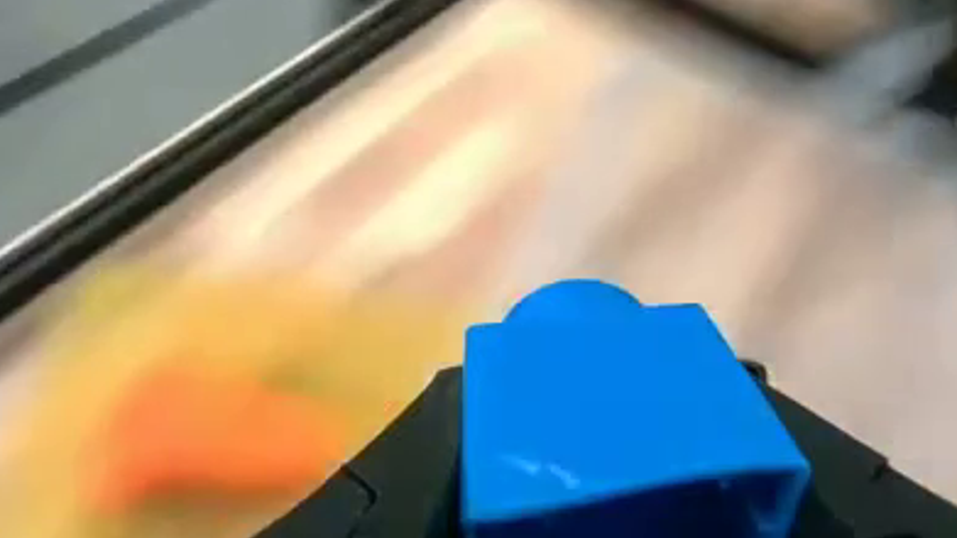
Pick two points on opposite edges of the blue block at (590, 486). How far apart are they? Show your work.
Physical span ≈ 3.3 cm
Edges: (463, 486), (808, 486)
Span in pixels = 808 - 463 = 345 px
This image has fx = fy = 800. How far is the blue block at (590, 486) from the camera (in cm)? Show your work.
Depth = focal length * physical span / span in pixels = 800 * 3.3 / 345 = 7.7 cm
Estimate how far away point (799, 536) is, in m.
0.070
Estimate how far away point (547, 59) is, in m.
0.634
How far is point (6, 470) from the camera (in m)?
0.372
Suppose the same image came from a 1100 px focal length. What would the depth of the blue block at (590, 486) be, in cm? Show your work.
Depth = focal length * physical span / span in pixels = 1100 * 3.3 / 345 = 10.5 cm
